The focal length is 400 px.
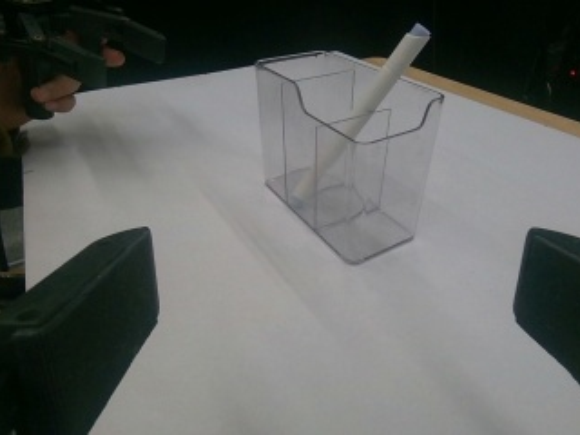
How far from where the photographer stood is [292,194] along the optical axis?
29.5 cm

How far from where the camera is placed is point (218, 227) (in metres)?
0.291

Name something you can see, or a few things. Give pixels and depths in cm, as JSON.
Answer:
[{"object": "box", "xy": [348, 154], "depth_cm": 21.3}, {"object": "stick", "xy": [359, 111], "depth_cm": 27.5}]

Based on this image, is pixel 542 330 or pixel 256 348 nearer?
pixel 542 330

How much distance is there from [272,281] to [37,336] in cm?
19.6

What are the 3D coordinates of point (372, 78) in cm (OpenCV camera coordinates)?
(5.5, -9.3, 26.3)

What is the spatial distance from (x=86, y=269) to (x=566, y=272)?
0.088 meters

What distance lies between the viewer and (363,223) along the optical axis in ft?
0.791

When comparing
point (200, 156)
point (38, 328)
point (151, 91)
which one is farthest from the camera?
point (151, 91)

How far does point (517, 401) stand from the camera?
0.180 metres

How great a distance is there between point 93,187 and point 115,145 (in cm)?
8.3

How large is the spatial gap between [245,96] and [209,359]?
409mm

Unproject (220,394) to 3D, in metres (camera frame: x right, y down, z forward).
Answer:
(-0.033, 0.083, 0.184)

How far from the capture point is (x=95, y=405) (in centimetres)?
6.4

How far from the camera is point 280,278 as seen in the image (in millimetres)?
247

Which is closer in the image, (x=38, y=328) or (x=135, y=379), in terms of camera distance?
(x=38, y=328)

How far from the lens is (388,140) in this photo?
0.212 m

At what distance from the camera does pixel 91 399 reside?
0.063 m
